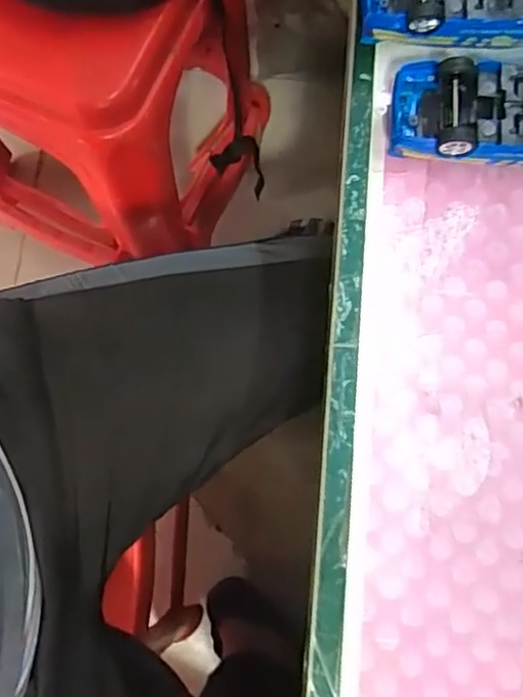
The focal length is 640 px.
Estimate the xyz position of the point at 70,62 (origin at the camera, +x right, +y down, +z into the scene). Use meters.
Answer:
(-0.184, -0.276, 0.581)

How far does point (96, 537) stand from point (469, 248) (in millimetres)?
320

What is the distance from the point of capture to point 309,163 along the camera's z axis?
1.147 m

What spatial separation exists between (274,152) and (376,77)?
2.660 feet

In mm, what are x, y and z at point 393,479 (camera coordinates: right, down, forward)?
(68, 67, 351)

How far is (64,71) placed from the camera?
584mm

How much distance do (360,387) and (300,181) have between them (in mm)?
849

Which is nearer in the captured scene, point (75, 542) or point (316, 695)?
point (316, 695)

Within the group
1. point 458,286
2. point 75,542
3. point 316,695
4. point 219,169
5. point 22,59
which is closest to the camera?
point 316,695

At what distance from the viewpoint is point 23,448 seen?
430 millimetres

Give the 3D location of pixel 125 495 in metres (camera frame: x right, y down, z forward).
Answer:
(-0.100, 0.106, 0.475)

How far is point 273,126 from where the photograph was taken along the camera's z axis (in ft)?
3.848

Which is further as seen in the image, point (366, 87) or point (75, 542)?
point (75, 542)

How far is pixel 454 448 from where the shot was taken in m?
0.355

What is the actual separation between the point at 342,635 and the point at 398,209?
0.229m

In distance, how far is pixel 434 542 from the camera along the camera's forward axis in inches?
13.64

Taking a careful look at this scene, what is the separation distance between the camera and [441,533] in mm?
347

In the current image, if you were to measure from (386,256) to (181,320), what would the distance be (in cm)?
17.2

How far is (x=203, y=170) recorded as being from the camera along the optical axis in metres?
0.957

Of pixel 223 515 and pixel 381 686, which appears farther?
pixel 223 515

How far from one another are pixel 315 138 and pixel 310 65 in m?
0.140

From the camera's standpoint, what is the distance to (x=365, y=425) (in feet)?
1.154

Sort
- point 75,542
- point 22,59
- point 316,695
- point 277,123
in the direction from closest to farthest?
point 316,695 → point 75,542 → point 22,59 → point 277,123
